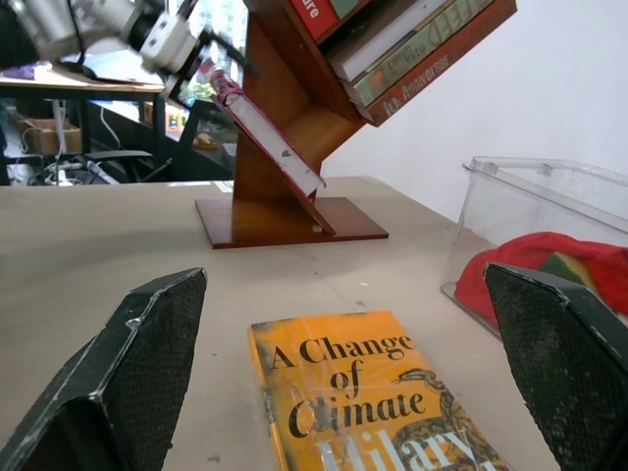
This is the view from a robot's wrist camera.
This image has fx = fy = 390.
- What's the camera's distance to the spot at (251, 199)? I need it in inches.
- 28 in
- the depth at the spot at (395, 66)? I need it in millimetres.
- 494 mm
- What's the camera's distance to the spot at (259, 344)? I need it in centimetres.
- 35 cm
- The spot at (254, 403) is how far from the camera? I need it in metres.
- 0.32 m
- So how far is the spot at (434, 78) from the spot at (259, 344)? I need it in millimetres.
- 410 mm
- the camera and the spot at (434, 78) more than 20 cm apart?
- yes
